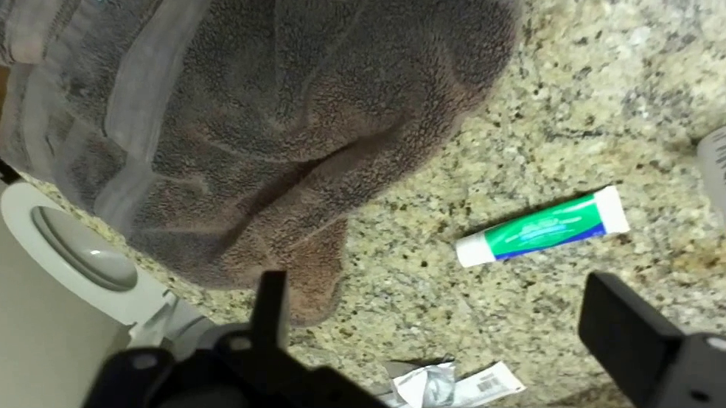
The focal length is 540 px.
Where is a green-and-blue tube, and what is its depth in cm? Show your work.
Position in the image: (544, 228)
Edge pixels: (458, 259), (622, 206)
Span in pixels = sqrt((622 - 458)^2 + (259 - 206)^2) = 172 px
Real span ≈ 12.0 cm
Depth = focal length * real span / span in pixels = 540 * 12.0 / 172 = 37.7 cm
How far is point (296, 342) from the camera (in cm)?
58.1
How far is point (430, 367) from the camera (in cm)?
52.5
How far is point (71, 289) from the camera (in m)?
1.403
